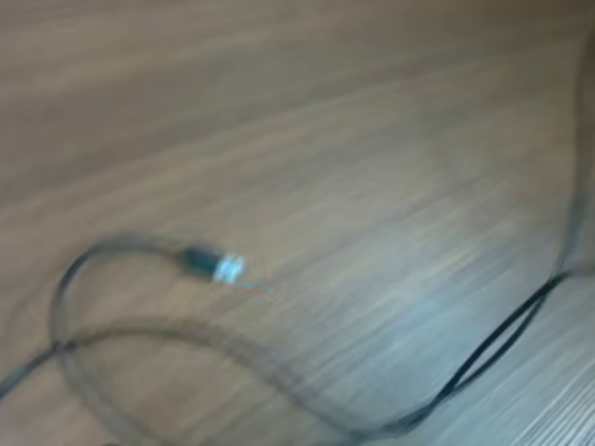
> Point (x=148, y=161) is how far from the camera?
That's 38.0 cm.
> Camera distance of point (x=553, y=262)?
48.5 cm or so.
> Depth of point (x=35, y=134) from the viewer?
Looks like 36.1 cm.
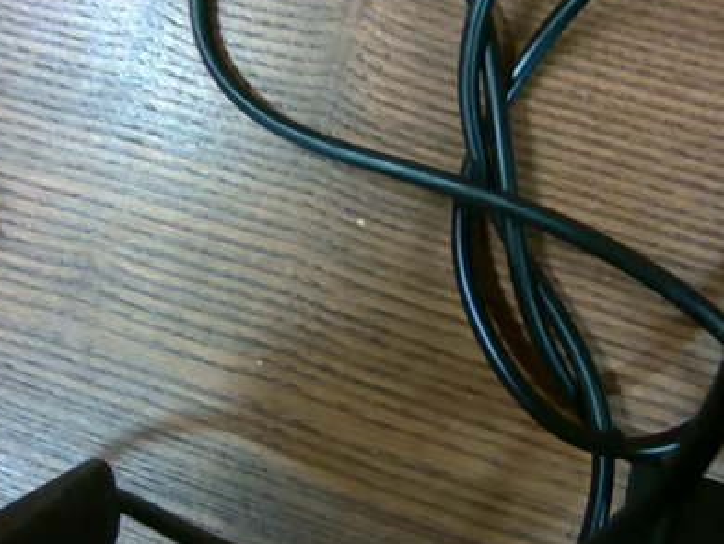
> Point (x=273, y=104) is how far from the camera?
That's 11.0 cm.
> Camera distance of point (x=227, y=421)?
11.7 cm or so.
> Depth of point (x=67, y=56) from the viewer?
Looks like 11.6 cm.
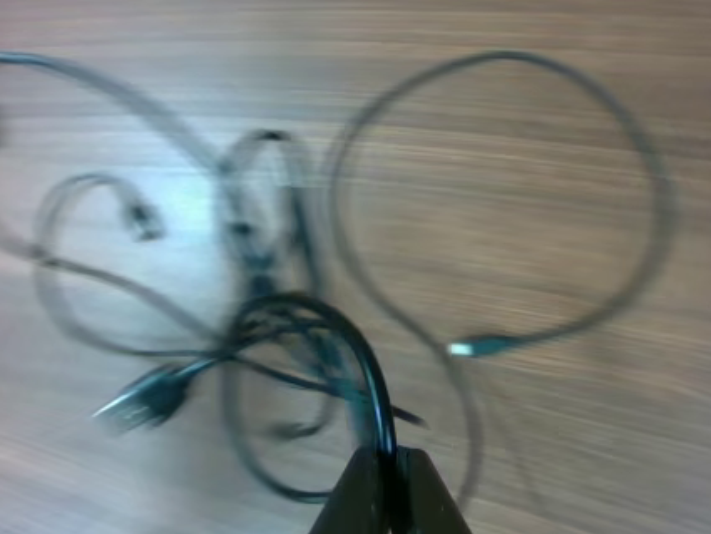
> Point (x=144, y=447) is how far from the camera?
That's 40.4 cm.
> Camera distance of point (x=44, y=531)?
41.7 cm or so.
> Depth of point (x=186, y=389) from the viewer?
Looks like 40.2 cm.
